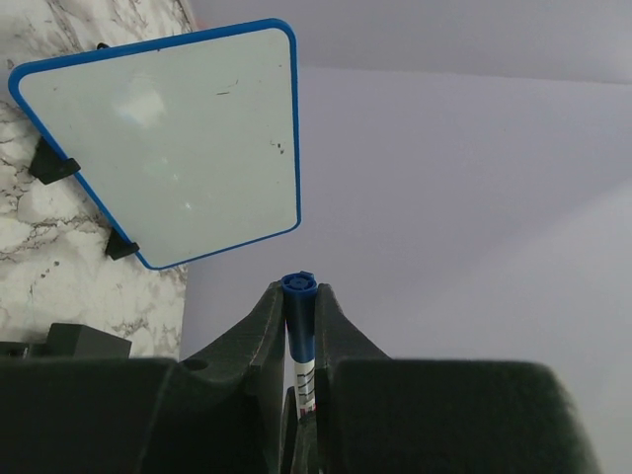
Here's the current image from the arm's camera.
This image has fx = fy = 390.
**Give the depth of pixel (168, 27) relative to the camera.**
about 573 millimetres

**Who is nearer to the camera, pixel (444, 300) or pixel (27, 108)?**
pixel (27, 108)

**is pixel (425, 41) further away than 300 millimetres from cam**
yes

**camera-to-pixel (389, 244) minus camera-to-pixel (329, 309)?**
about 663 millimetres

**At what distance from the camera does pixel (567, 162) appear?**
about 796 millimetres

